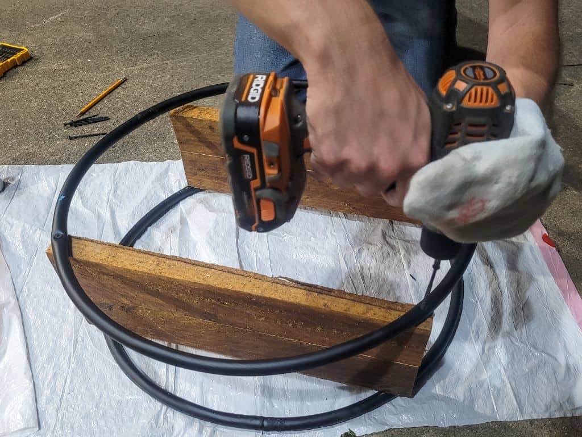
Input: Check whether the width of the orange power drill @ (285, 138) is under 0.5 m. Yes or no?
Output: yes
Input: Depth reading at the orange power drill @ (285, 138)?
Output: 0.515 m
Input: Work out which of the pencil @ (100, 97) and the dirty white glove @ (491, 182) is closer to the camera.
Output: the dirty white glove
